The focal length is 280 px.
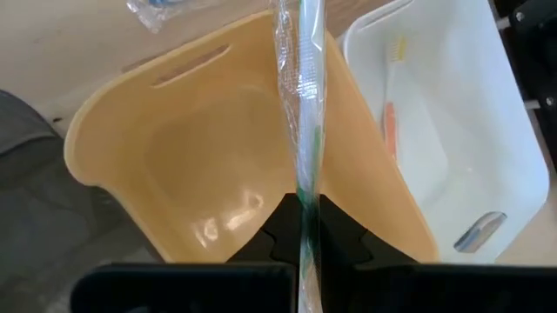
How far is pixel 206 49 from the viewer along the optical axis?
140 mm

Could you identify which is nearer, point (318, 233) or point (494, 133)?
point (318, 233)

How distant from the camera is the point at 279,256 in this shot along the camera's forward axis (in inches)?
2.38

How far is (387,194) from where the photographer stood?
7.49 inches

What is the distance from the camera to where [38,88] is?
0.560 ft

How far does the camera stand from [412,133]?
0.277 metres

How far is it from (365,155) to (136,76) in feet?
0.456

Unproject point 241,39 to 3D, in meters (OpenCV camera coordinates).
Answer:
(-0.020, -0.064, 0.151)

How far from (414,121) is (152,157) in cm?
23.9

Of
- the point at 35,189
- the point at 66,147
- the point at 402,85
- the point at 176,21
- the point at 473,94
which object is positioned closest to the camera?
the point at 66,147

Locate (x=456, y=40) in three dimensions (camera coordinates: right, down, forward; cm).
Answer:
(14.5, -9.6, 22.9)

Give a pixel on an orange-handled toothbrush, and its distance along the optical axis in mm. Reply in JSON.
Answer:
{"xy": [391, 130], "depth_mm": 266}

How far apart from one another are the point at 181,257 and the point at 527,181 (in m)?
0.280

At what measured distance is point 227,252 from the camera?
0.210 metres

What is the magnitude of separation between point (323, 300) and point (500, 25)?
40.1 cm

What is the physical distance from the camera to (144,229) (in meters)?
0.147

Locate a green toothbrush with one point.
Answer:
[303, 113]

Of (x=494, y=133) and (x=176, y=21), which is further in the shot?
(x=494, y=133)

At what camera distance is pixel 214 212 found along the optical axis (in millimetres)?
207
